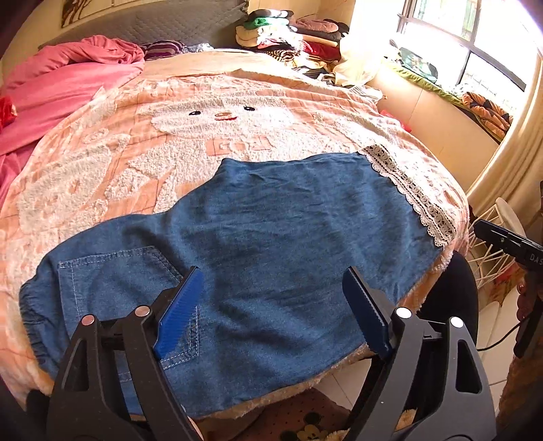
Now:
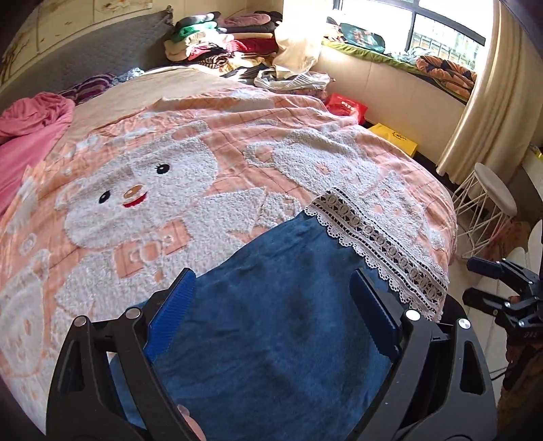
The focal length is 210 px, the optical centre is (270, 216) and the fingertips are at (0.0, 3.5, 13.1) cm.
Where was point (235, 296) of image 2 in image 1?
[310, 172]
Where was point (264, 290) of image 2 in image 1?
[330, 175]
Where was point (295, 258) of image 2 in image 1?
[350, 169]
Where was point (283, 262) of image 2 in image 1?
[343, 167]
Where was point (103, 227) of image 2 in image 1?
[196, 126]
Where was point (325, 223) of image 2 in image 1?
[371, 161]
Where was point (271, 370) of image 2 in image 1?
[328, 228]
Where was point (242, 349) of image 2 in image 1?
[310, 206]
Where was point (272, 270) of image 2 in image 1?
[336, 168]
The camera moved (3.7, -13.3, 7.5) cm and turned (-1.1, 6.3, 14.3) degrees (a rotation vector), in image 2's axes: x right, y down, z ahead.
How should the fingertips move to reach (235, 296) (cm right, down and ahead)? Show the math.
In image 1: (310, 172)
Lens distortion: small
With the camera's turn undone = (310, 172) rotated by (1.1, -6.3, -14.3) degrees = (274, 163)
Shift in y = 163 - 296 = -133 px
Pixels from centre = 163 - 216 = -53 px
Depth = (focal length * move down - pixels from centre * move ahead) / shift = (210 * (-13.3) - (-53) * 7.5) / (-133) = (-2793 - (-397.5)) / (-133) = -2395.5 / (-133) = 18.0 cm
Right of the camera: about -3.3 cm
Down from the camera: about 7.4 cm
From the fingertips = (right, down, depth) - fingertips = (-3.3, 7.4, 18.0) - (0.0, 3.5, 13.1) = (-3.3, 3.9, 4.9) cm
If I closed now, would that point be between the fingertips? no
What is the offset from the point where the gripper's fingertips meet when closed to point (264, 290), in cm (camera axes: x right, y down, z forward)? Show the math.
In image 1: (330, 175)
Lens distortion: small
With the camera's turn undone = (330, 175) rotated by (1.1, -6.3, -14.3) degrees = (294, 161)
Shift in y = 161 - 290 = -129 px
Pixels from centre = 161 - 216 = -55 px
Depth = (focal length * move down - pixels from centre * move ahead) / shift = (210 * (-13.3) - (-55) * 7.5) / (-129) = (-2793 - (-412.5)) / (-129) = -2380.5 / (-129) = 18.5 cm
Right of the camera: about -0.6 cm
Down from the camera: about 6.8 cm
From the fingertips = (right, down, depth) - fingertips = (-0.6, 6.8, 18.5) - (0.0, 3.5, 13.1) = (-0.6, 3.3, 5.4) cm
If I closed now, would that point be between the fingertips? no
